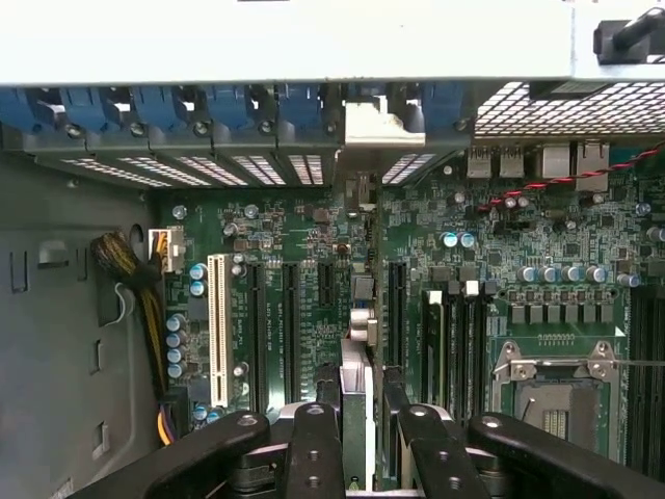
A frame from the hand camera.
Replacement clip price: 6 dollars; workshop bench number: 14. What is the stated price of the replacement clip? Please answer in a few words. 6 dollars
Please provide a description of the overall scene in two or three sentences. The photo looks into an open computer case containing a green circuit board with several slots and many small components. A black gripper reaches in from the bottom edge and is positioned around an upright expansion card. Blue clips line the upper left of the case, and a bundle of cables runs down the left side of the board.
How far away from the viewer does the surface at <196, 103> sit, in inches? roughly 4.9 in
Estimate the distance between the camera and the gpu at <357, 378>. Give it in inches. roughly 5.3 in
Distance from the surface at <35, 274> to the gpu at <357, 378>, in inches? roughly 4.7 in
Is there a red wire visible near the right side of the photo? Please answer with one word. Yes
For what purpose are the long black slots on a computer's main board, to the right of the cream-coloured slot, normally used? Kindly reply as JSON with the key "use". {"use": "connecting expansion cards to the main board"}
